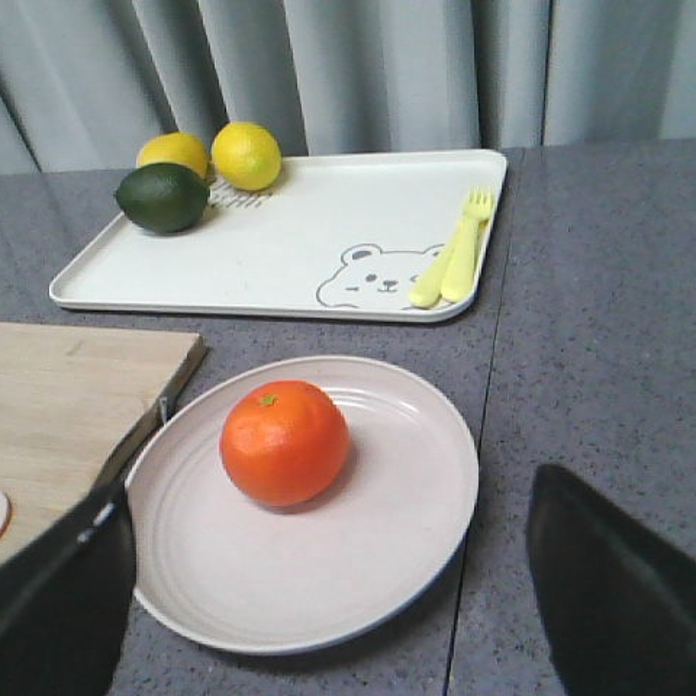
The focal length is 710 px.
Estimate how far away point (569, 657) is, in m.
0.100
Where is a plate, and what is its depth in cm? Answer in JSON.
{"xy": [239, 576], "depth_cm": 36.9}
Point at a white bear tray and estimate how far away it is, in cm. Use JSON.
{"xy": [337, 239], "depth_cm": 62.9}
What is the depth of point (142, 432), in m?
0.465
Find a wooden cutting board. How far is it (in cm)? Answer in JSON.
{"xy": [18, 409], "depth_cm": 49.7}
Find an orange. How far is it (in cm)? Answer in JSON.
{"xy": [286, 431], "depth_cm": 37.3}
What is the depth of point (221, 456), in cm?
39.7
